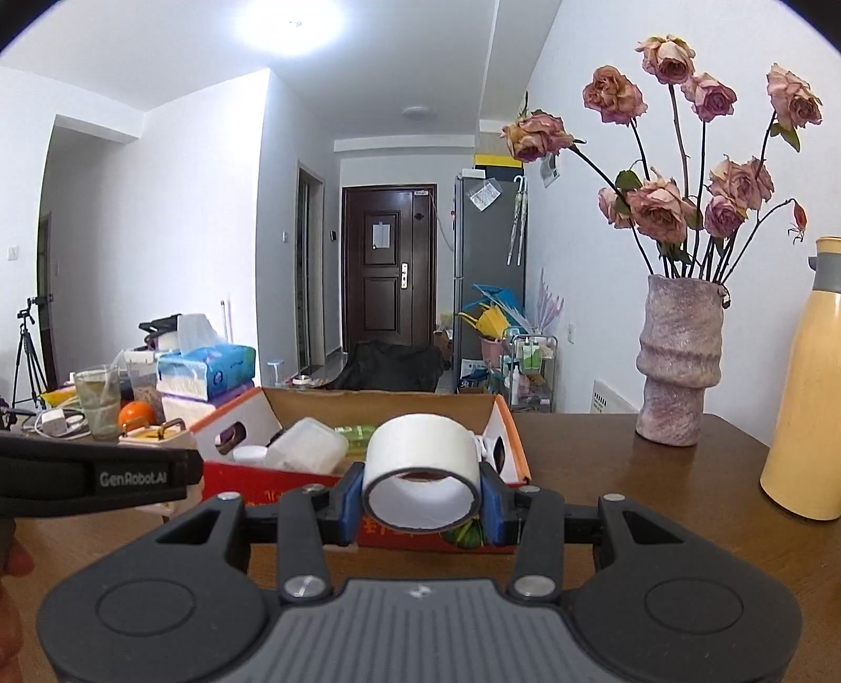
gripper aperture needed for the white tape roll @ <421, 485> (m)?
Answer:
0.036 meters
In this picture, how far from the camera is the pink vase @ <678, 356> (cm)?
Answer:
44.2 centimeters
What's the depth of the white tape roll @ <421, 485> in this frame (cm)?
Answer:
14.5 centimeters
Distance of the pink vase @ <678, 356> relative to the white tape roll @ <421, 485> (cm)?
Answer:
45.8 centimeters
